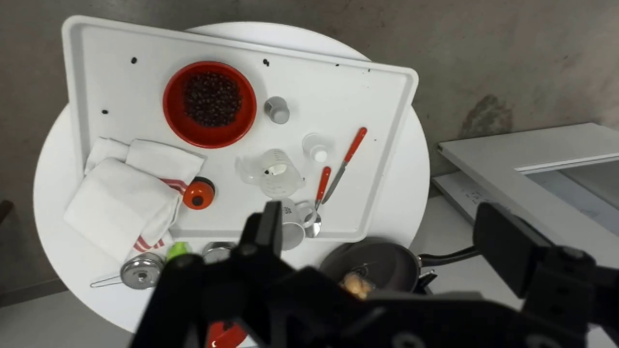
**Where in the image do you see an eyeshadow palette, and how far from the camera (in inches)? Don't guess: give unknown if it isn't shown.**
unknown

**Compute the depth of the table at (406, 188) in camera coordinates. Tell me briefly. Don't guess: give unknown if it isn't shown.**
Somewhere near 35.5 inches.

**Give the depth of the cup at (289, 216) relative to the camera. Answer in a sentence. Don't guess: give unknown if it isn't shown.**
It's roughly 31.6 inches from the lens.

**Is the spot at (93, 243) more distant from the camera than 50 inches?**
No

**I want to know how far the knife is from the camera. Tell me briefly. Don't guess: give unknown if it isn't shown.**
31.8 inches.

